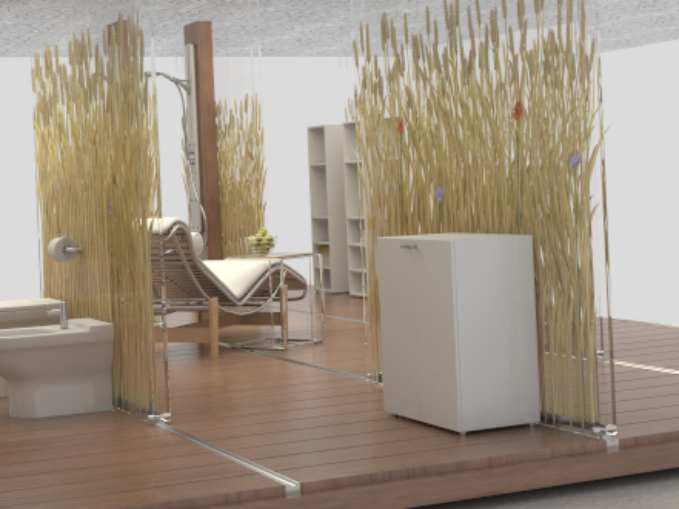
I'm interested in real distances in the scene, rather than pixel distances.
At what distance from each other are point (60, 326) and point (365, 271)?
4.80 feet

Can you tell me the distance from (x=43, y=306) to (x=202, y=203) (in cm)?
514

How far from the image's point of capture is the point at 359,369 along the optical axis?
7.03 meters

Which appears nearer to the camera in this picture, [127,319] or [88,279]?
[127,319]

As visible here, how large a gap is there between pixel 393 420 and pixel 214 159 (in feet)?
21.1

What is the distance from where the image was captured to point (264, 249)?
26.6ft

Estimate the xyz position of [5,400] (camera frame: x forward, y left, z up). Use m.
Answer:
(6.42, 1.58, -0.69)

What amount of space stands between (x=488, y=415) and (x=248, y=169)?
6162 millimetres

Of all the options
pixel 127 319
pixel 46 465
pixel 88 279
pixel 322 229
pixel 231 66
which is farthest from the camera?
pixel 322 229

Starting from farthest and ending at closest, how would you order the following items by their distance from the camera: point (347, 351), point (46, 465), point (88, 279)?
point (347, 351), point (88, 279), point (46, 465)

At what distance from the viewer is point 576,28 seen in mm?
4904

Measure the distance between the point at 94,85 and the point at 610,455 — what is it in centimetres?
277

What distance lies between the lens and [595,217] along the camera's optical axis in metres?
5.00

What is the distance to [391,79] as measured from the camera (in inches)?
243

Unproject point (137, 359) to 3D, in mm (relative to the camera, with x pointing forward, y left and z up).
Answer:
(5688, 841, -435)

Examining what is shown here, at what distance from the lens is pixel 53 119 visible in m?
6.75

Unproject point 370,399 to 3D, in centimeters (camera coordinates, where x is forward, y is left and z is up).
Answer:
(607, -13, -64)

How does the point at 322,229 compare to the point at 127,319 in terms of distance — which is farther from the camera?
the point at 322,229

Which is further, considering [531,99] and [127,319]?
[127,319]

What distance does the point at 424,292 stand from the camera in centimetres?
528

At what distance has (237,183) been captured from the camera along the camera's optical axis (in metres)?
11.3

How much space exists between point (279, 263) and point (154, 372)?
2970mm

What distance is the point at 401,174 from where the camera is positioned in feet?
20.2
